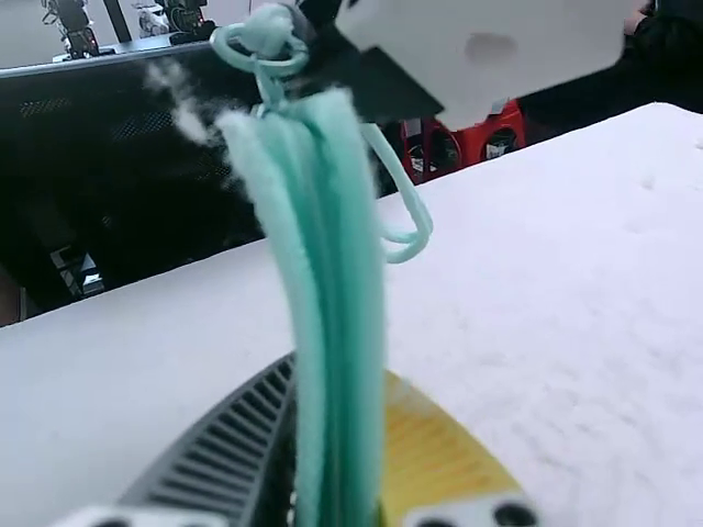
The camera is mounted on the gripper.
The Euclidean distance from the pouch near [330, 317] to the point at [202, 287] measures 36.1 cm.
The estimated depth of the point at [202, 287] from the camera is 46.4 cm.
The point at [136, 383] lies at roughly 36.7 cm from the camera.
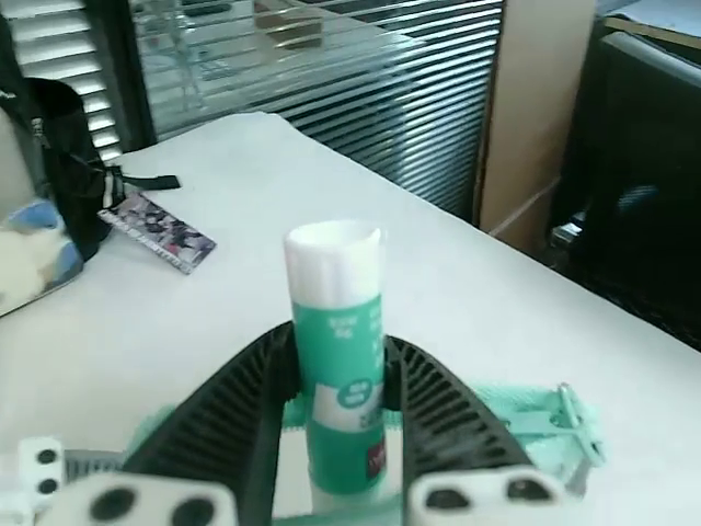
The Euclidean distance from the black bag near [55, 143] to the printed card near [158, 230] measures 11.5 cm.
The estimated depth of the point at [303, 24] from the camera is 75.6 cm.
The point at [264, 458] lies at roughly 9.3 cm from the camera.
